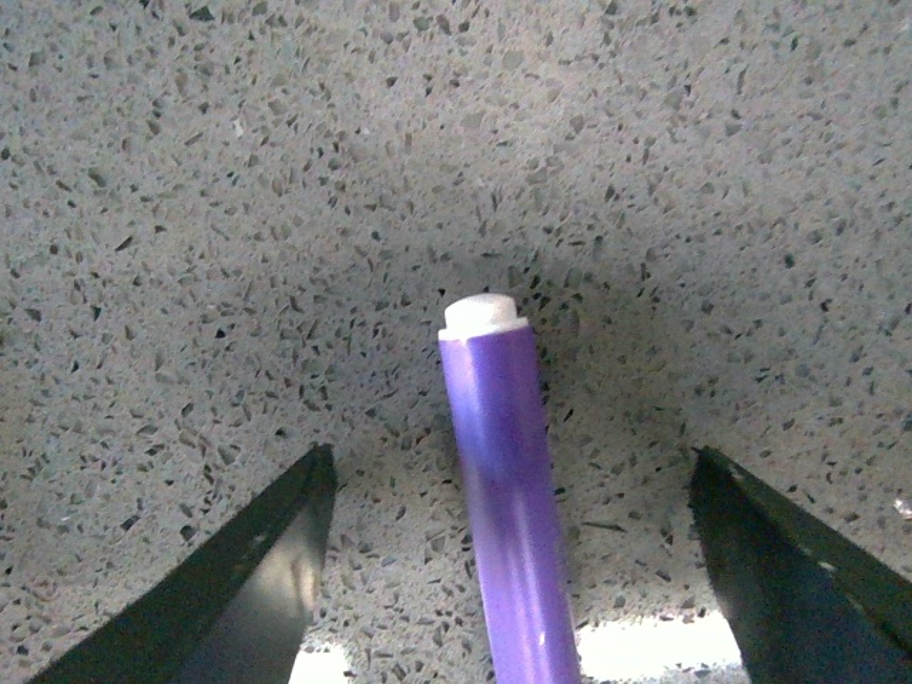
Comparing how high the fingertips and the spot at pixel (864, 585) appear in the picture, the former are higher.
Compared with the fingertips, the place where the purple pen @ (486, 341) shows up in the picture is higher.
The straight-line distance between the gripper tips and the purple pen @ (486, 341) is 1.0 in.
